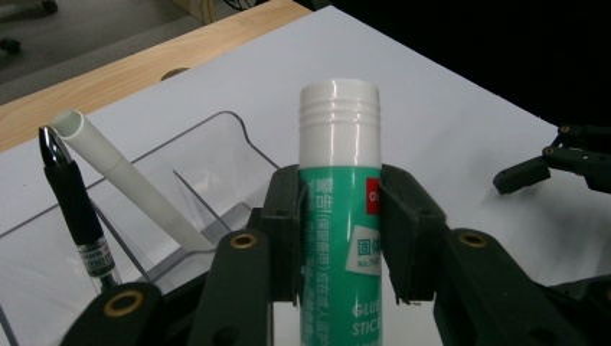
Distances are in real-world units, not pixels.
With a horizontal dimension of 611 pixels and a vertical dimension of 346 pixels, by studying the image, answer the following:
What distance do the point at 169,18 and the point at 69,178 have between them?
169.2 cm

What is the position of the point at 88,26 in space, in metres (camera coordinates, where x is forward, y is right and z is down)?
(1.442, -1.010, -0.682)

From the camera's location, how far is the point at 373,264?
0.077 meters

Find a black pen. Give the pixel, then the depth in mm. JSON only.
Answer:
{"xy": [77, 209], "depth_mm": 138}

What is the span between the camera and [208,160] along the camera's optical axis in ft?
0.646

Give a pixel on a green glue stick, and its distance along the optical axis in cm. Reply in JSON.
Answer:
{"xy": [339, 209], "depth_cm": 7.5}

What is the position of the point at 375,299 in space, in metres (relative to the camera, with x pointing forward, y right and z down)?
(0.076, 0.017, 0.031)

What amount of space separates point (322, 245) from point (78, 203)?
121mm

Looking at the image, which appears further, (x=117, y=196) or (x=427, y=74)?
(x=427, y=74)

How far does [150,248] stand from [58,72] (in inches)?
55.87

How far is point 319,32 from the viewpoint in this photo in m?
0.428

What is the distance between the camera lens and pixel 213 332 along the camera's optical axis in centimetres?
4.7

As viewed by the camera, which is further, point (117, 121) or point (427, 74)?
point (427, 74)

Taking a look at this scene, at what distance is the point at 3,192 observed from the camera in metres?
0.253

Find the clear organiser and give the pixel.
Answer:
(179, 179)

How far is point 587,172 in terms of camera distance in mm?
229

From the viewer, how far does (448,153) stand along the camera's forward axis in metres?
0.314

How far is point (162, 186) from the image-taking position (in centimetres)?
18.1

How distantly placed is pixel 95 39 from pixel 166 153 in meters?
1.612

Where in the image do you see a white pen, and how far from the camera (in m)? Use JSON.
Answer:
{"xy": [123, 173], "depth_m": 0.145}

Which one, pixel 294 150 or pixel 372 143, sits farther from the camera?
pixel 294 150
